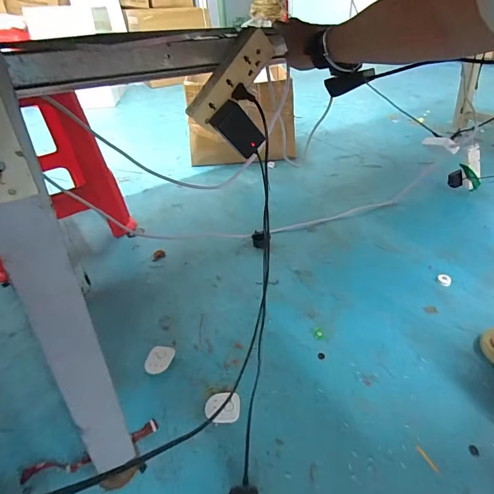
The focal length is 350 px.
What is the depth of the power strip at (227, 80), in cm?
55.8
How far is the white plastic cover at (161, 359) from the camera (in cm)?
68.2
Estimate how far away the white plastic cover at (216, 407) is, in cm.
60.8
